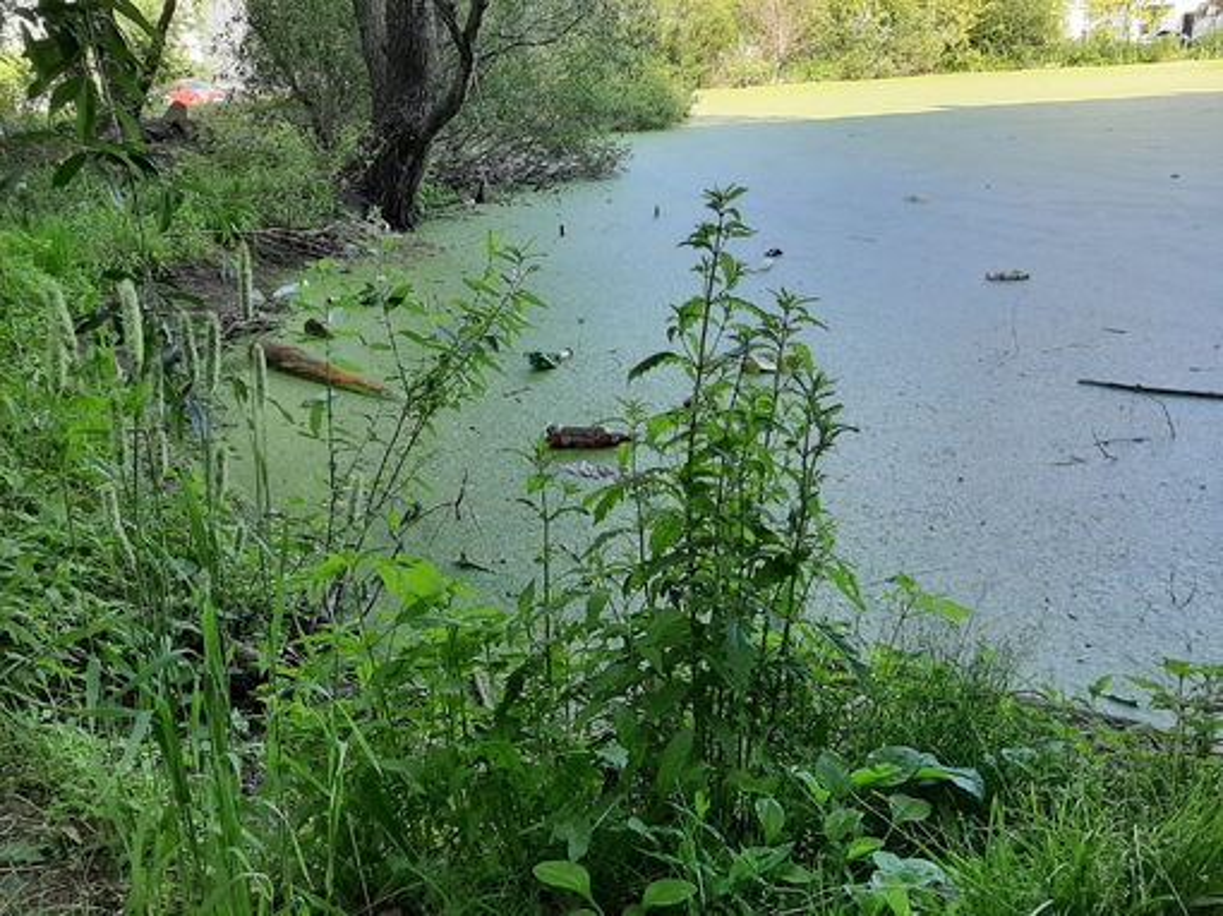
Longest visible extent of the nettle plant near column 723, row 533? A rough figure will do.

1.1 m

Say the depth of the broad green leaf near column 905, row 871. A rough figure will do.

2.7 m

